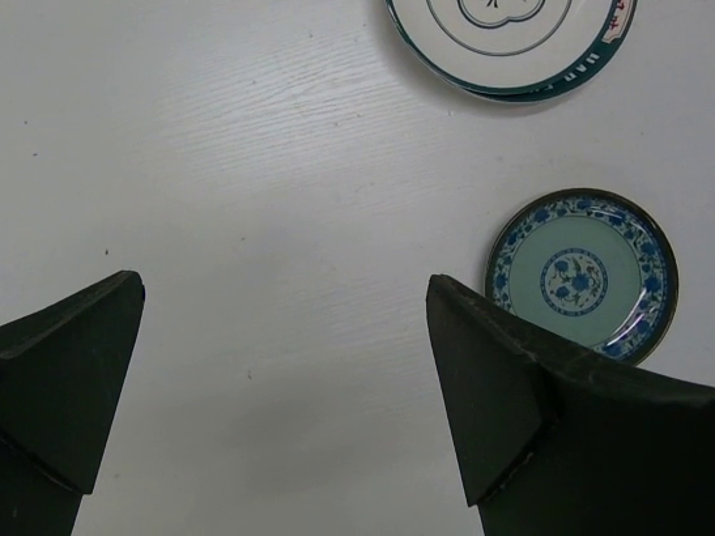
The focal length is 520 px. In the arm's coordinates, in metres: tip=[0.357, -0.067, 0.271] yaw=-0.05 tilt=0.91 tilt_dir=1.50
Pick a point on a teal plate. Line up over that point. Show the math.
Teal plate: at (581, 264)
Where the gripper would land: (288, 255)
Offset right in the image ≈ 0.233 m
Offset up in the image ≈ -0.008 m
Image right, in the arm's axes = (cos(yaw), sin(yaw)) = (cos(-0.05), sin(-0.05)) = (0.999, -0.050)
Image up, in the arm's axes = (-sin(yaw), cos(yaw)) = (0.050, 0.999)
Move = offset right · image right + offset up · image up = 0.233 · (0.999, -0.050) + (-0.008) · (0.050, 0.999) = (0.232, -0.020) m
Target = tip + move = (0.357, -0.067) + (0.232, -0.020) = (0.589, -0.087) m
Length of the move = √(0.232² + (-0.020)²) = 0.233 m
Lined up already (within 0.02 m)? 0.233 ≥ 0.02, so no
